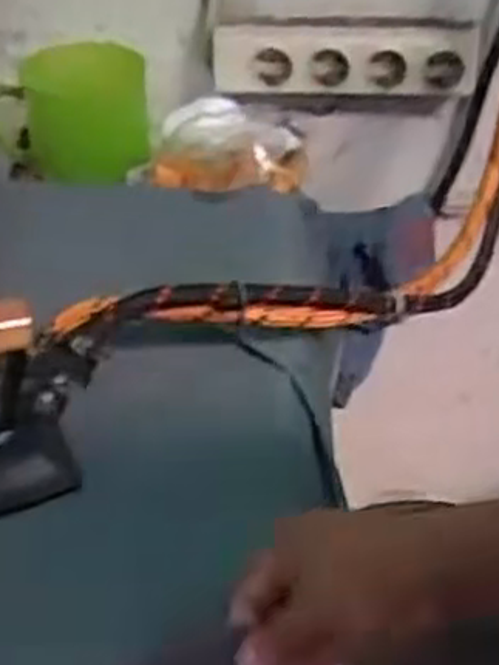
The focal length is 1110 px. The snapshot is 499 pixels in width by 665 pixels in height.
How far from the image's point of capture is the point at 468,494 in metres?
1.405

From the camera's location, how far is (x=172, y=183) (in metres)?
0.948

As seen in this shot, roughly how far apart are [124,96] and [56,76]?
63 millimetres

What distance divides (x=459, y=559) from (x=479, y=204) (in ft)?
1.438

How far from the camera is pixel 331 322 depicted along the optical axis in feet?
2.502

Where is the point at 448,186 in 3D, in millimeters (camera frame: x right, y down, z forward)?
(200, -146, 1125)

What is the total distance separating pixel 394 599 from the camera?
0.518 meters

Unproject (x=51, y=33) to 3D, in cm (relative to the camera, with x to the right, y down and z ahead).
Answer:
(-19.6, -29.6, 112.7)

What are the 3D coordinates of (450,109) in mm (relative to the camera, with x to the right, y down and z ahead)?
(192, -213, 1076)

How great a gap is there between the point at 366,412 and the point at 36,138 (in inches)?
21.41

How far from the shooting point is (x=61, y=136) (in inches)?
39.99

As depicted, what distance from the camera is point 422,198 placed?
111.2 cm

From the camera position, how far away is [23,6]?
3.553 ft

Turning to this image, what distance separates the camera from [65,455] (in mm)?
699

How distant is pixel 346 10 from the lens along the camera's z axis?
3.355 ft
